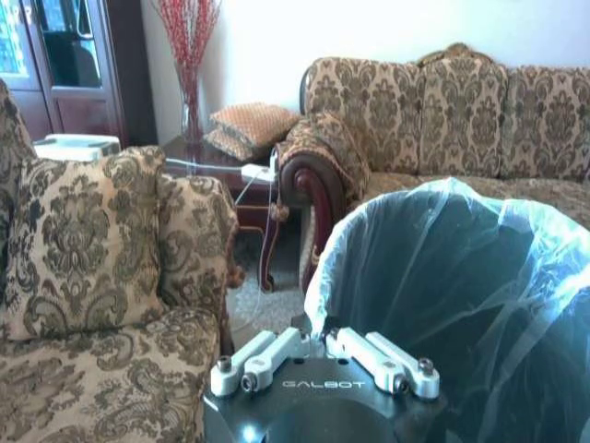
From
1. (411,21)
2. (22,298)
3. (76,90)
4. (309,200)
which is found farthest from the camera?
(411,21)

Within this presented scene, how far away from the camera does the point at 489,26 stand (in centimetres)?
205.7

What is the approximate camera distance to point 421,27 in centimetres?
207.4

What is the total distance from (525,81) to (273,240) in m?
1.765

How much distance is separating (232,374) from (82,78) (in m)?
2.294

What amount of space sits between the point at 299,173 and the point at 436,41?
4.616 feet

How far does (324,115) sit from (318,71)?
45.0cm

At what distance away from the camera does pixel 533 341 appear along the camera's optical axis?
222mm

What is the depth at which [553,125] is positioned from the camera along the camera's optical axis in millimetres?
1880

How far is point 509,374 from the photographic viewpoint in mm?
233

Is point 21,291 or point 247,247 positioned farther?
point 247,247

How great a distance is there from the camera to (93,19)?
5.698ft

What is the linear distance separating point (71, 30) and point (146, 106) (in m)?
0.513

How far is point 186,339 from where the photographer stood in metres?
0.815

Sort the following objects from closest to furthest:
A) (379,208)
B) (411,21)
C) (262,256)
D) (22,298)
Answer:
(379,208), (22,298), (262,256), (411,21)

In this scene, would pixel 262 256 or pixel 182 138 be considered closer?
pixel 262 256

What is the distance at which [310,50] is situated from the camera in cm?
213.9

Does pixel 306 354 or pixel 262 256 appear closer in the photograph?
pixel 306 354

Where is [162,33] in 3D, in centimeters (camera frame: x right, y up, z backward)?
(-96.1, 100.5, -213.2)

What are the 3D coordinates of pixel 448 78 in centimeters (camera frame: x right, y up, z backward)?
(96.9, 68.5, -190.8)

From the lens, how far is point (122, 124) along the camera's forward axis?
6.296 ft

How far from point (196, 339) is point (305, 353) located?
0.746 metres

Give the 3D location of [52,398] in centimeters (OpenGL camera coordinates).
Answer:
(-54.1, -29.3, -65.6)
